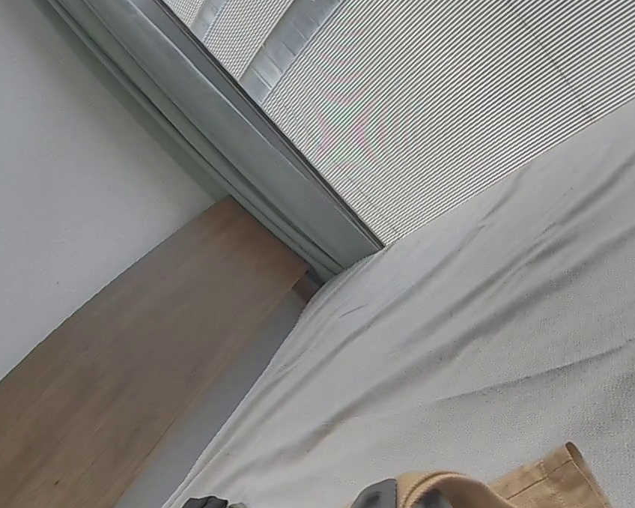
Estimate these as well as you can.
Between the spot at 271,440 and the spot at 437,207, the one that comes first in depth is the spot at 271,440.
Between the spot at 311,416 and the spot at 314,190, the one that comes first in depth is the spot at 311,416.
Between the spot at 354,475 and the spot at 66,462, the one that comes first in depth is the spot at 354,475.
The distance from the camera to the spot at 244,192 is 1.319 meters.
